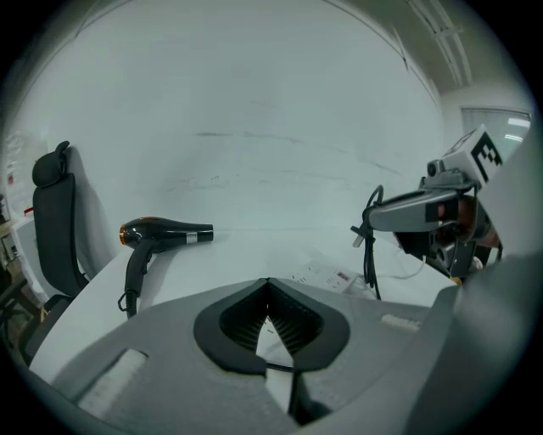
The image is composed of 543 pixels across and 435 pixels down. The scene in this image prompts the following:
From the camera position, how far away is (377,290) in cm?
19.4

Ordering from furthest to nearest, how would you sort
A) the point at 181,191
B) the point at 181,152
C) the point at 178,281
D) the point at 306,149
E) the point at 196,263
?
the point at 306,149 > the point at 181,191 > the point at 181,152 > the point at 196,263 > the point at 178,281

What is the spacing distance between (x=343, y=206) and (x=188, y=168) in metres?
0.600

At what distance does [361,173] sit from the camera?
0.481m

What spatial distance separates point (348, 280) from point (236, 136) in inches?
18.13

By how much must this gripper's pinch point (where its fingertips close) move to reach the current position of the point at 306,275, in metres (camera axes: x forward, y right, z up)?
(0.110, 0.059, -0.057)

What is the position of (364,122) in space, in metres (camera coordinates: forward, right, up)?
(0.407, 0.407, 0.405)

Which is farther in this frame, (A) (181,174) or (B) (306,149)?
(B) (306,149)

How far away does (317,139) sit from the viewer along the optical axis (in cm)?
39.7

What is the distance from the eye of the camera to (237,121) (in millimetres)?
328

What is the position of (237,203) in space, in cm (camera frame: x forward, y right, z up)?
(40.9, -10.9, 4.1)

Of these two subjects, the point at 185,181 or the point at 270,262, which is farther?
the point at 185,181

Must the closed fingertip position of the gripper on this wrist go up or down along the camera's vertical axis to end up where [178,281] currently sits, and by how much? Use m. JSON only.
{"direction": "down", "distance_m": 0.071}

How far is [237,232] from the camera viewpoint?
41.9 centimetres

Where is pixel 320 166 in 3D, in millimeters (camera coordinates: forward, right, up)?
(432, 181, 179)

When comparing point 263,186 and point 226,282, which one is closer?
point 226,282

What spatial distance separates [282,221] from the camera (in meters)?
0.466

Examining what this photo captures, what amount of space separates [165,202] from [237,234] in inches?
10.44

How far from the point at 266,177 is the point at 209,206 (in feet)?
0.683

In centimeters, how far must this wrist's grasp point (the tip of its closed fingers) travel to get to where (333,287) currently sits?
14.7

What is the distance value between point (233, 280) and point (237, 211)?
0.242m

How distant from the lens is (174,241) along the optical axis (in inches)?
10.50

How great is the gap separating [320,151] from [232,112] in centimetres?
31.7

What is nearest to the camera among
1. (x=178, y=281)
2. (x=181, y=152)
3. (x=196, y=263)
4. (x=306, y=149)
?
(x=178, y=281)

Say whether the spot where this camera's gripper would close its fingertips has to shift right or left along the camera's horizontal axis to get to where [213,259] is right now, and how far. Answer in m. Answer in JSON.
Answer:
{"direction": "left", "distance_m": 0.141}

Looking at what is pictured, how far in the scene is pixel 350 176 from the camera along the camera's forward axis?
1.553 feet

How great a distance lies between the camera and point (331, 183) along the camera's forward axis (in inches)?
18.19
